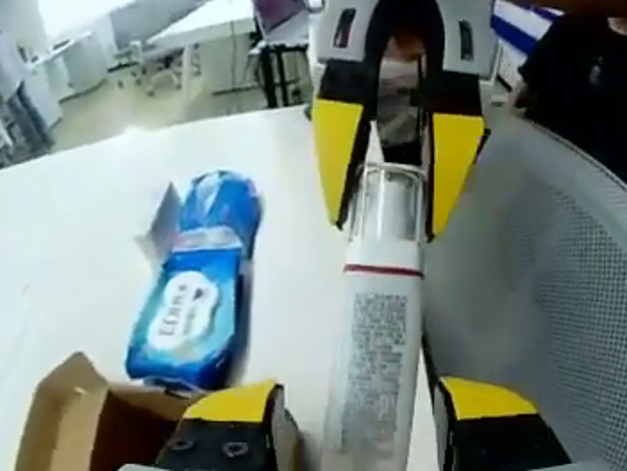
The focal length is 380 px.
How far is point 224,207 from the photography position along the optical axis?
479mm

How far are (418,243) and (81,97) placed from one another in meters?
5.37

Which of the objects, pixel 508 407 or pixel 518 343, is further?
pixel 518 343

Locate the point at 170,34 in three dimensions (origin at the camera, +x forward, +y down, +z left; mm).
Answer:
(1947, -1192, 908)

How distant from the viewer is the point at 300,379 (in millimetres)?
357

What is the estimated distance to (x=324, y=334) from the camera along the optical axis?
391mm

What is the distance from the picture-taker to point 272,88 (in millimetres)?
1025

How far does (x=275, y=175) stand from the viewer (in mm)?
615

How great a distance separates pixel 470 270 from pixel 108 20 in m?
5.33

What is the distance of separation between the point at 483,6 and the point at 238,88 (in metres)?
3.18

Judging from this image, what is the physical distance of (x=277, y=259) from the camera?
1.567 ft

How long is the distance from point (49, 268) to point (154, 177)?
0.27 metres

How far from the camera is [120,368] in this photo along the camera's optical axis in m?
0.39

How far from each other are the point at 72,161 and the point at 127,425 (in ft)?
2.58

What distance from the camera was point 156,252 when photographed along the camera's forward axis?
463 mm

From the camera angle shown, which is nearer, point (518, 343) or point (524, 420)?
point (524, 420)

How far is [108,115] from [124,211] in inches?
134.34

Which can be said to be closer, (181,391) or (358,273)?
(358,273)

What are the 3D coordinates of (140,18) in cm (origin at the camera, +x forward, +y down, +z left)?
(370.9, -257.4, 221.5)

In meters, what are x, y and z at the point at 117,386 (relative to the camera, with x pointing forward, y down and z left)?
(0.271, 0.128, 0.170)

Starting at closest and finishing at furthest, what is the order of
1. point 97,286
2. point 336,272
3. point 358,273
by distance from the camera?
point 358,273 → point 336,272 → point 97,286

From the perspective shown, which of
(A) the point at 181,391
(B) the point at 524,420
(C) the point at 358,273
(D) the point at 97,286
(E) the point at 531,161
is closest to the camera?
(B) the point at 524,420

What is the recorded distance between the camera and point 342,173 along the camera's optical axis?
0.14 meters
